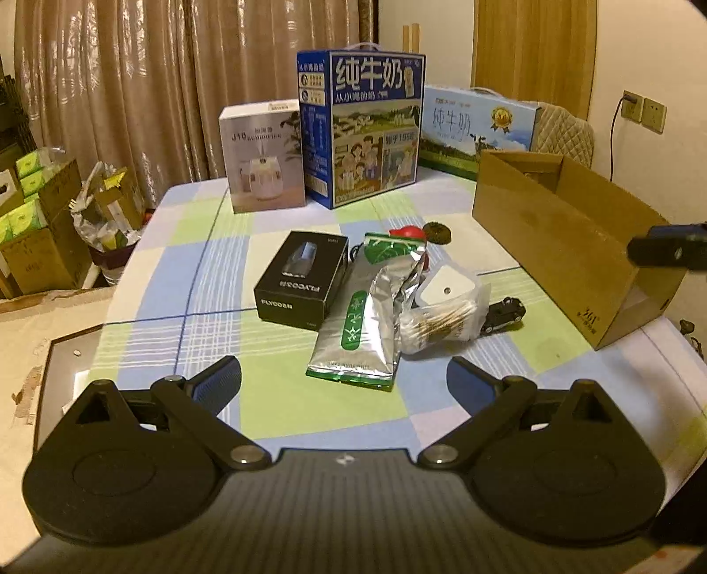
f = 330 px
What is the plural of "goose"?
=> Geese
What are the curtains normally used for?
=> They are used to cover a window for privacy or to block light.
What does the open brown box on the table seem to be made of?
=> Cardboard
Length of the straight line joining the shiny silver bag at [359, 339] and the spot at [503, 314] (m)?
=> Roughly 0.166 metres in a straight line.
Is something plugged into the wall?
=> Yes, a black cord is plugged into a wall outlet.
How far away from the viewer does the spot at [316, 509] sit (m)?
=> The spot at [316, 509] sits about 0.045 metres away.
